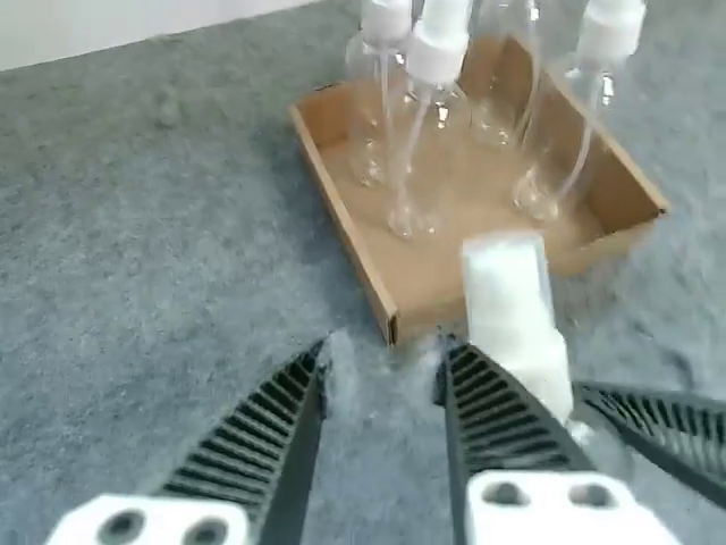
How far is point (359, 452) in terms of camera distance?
245 mm

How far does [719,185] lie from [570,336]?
0.141 meters

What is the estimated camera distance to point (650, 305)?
0.894ft

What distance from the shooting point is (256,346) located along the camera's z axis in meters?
0.273

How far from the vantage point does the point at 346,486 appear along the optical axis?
0.238 m

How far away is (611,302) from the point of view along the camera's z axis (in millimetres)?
275

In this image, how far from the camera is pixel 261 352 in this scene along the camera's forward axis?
0.891 ft

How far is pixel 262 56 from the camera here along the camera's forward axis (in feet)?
1.252

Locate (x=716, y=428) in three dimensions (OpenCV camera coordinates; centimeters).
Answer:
(8.7, 3.8, 12.6)

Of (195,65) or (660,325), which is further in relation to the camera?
(195,65)

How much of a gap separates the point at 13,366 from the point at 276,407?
24.3 cm

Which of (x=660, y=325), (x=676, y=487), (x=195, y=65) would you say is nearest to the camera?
(x=676, y=487)

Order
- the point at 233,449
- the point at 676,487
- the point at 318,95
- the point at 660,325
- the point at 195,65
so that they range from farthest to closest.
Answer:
the point at 195,65 > the point at 318,95 > the point at 660,325 > the point at 676,487 > the point at 233,449

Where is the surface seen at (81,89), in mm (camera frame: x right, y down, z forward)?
(-206, -134, 376)

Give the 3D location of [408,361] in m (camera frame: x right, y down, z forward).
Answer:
(0.024, 0.046, 0.265)

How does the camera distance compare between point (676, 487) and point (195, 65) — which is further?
point (195, 65)

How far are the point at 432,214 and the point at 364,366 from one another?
0.101m

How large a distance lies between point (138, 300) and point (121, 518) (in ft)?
0.767

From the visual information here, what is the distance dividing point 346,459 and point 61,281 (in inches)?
7.69

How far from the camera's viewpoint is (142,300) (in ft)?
0.953

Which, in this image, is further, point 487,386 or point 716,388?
point 716,388

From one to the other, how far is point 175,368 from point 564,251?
8.71 inches

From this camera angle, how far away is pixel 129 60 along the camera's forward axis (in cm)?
38.8
